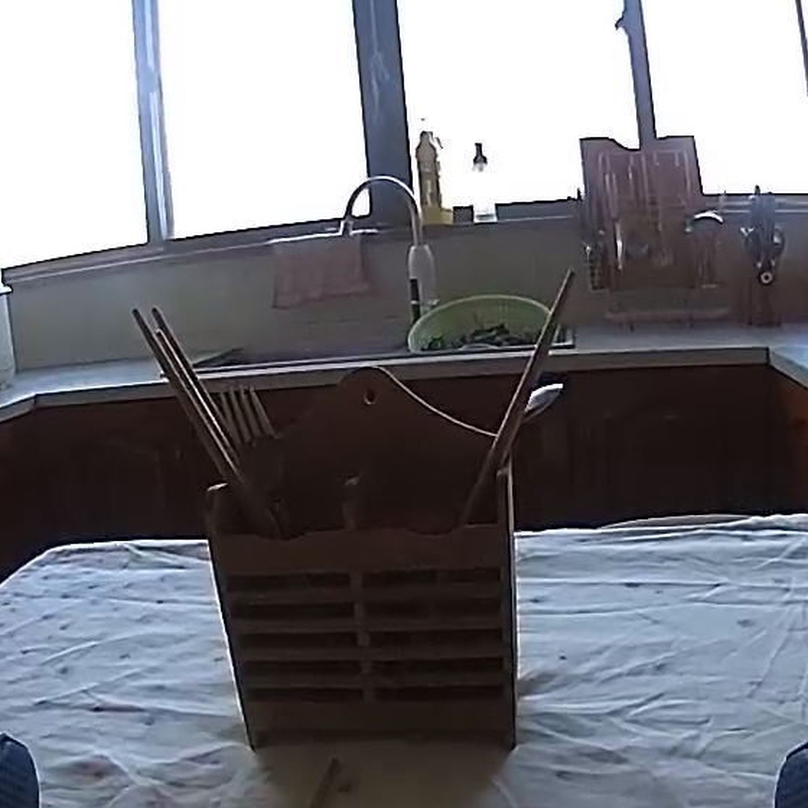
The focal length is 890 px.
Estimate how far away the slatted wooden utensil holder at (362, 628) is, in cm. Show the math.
Real size: about 19.0 cm
Opposite edges: (360, 371), (362, 735)
Apparent size = sqrt((362 - 360)^2 + (735 - 371)^2) = 364 px
Depth = focal length * real size / apparent size = 890 * 19.0 / 364 = 46.5 cm
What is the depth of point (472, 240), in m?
2.020
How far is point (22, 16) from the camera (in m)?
2.276
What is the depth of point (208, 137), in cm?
230.3
